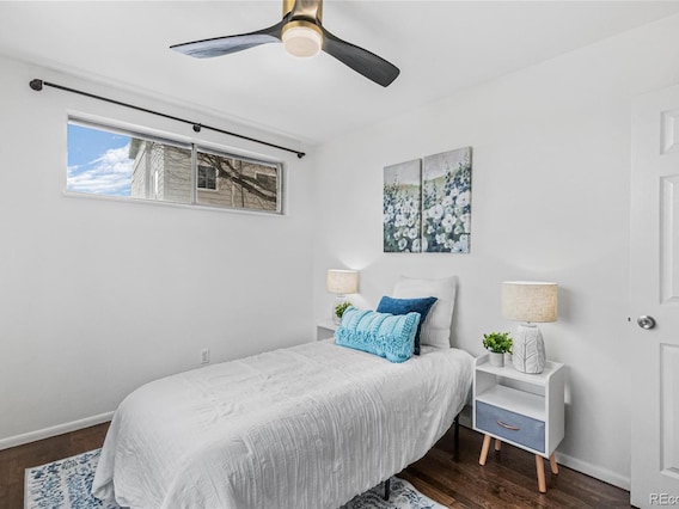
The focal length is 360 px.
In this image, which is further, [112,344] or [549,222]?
[112,344]

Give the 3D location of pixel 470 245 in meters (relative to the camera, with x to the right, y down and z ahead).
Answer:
(1.02, -0.07, 2.79)

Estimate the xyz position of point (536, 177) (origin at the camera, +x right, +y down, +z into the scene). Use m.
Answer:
(1.34, -0.53, 2.46)

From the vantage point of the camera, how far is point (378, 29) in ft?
6.89

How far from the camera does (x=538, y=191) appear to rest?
244 cm

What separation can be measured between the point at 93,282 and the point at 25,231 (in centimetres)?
54

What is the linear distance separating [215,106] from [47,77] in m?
1.16

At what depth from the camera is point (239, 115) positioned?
3412 mm

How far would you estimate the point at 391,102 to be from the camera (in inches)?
121

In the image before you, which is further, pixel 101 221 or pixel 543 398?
pixel 101 221

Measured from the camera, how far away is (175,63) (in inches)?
99.5

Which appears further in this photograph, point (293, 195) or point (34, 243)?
point (293, 195)

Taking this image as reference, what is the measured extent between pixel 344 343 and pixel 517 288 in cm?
125

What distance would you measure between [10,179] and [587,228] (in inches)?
148

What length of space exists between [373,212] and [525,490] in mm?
2436

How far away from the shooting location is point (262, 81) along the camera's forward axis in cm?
276

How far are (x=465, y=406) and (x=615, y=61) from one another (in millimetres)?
2491

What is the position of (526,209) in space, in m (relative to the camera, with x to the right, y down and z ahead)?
(1.30, -0.31, 2.49)

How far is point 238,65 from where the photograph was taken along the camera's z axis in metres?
2.52

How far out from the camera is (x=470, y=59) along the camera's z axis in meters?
2.40

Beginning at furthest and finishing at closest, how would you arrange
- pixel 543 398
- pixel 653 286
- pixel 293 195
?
pixel 293 195 → pixel 543 398 → pixel 653 286

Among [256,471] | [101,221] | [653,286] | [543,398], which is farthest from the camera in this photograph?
[101,221]

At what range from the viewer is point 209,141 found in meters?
3.42
